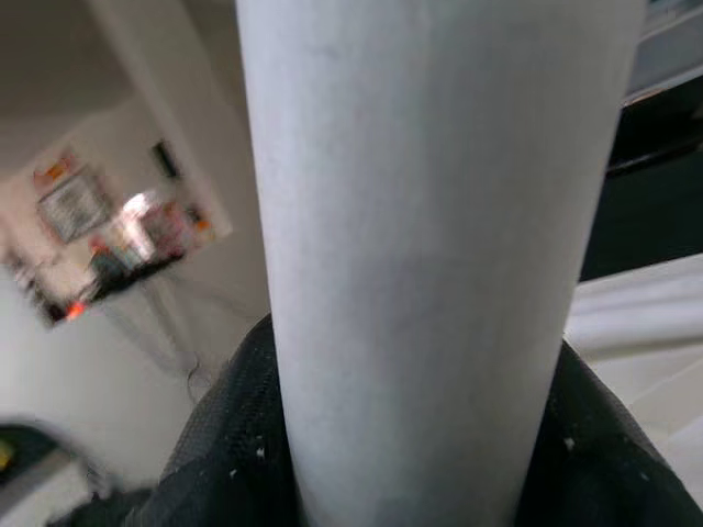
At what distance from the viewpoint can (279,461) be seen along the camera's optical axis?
6.0cm

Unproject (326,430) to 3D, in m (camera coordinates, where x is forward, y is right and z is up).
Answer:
(0.055, -0.003, -0.020)

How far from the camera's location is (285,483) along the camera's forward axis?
0.061 m

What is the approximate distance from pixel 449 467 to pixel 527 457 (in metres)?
0.014

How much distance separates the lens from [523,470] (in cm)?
6.0

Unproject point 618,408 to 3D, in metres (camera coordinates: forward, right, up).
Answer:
(0.062, 0.037, -0.020)

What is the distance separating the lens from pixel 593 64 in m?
0.047

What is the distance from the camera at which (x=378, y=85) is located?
0.046 metres

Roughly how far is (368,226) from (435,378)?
0.063ft

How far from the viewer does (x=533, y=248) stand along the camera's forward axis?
0.173ft

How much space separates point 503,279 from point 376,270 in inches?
0.60

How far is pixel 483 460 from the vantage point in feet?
0.180

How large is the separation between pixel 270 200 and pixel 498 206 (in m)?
0.027

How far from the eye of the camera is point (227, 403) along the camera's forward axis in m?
0.061

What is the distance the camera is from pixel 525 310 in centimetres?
5.5

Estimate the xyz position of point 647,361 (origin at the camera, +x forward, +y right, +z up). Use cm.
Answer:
(30.1, 19.8, -6.6)
